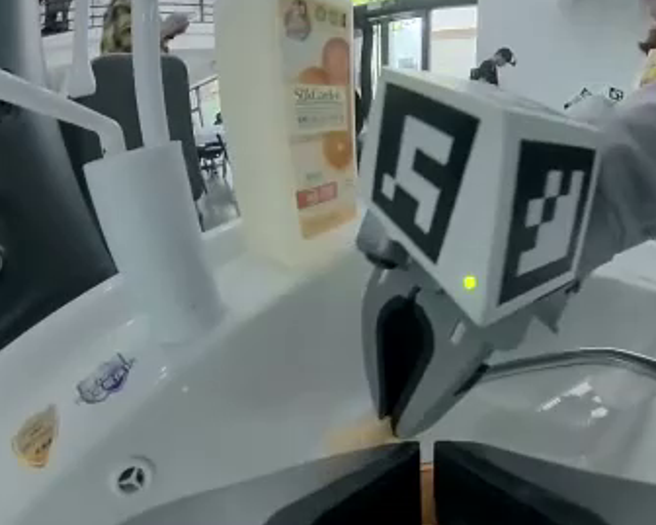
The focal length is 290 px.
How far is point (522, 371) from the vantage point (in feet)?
0.73

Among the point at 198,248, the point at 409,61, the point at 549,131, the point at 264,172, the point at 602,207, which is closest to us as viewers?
the point at 549,131

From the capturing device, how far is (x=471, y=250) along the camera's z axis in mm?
81

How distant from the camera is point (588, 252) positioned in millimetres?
104

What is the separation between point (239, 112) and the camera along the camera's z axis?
21.6 centimetres

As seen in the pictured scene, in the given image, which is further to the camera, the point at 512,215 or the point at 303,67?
the point at 303,67

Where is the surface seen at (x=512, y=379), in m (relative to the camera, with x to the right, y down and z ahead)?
(0.171, 0.112, 0.227)

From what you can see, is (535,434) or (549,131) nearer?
(549,131)

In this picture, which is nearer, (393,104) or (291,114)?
(393,104)

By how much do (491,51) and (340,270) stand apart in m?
4.72

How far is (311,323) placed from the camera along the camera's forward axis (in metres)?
0.24

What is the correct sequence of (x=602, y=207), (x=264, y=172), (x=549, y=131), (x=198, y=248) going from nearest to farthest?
1. (x=549, y=131)
2. (x=602, y=207)
3. (x=198, y=248)
4. (x=264, y=172)

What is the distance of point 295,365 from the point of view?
23.3 centimetres

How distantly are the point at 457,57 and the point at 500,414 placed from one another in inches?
200.07

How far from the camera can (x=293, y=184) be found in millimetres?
225

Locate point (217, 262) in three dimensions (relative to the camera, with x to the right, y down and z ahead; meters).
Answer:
(-0.097, -0.001, 0.269)

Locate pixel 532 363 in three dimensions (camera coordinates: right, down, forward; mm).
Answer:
(185, 94, 217)

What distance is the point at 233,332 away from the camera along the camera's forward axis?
0.20 meters

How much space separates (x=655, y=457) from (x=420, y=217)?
0.805 ft

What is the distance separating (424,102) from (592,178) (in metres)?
0.07

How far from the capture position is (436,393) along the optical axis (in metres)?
0.14

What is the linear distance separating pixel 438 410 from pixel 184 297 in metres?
0.16

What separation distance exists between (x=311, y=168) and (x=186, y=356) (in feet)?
0.51
